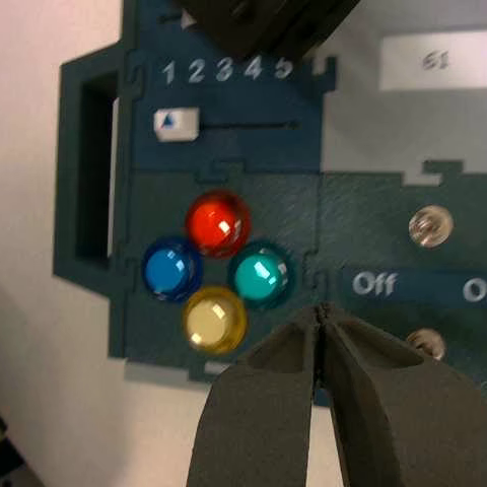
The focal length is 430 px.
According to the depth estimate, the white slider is 0.204 m from the camera.
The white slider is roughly 0.021 m across.
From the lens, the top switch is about 0.189 m away.
